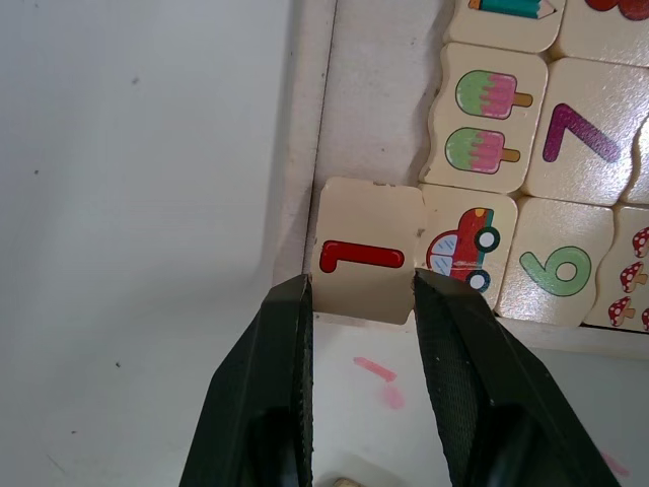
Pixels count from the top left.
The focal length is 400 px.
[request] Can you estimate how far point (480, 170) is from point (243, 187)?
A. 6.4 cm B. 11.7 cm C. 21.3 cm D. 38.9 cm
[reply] A.
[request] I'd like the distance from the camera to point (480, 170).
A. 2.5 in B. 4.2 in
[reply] B.
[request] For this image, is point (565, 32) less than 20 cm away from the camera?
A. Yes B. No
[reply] A.
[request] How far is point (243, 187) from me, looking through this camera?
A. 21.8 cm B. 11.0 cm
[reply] B.
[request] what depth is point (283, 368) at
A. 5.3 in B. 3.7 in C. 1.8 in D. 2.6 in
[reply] D.
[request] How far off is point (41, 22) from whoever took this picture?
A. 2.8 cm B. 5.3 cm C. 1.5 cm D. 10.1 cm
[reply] D.
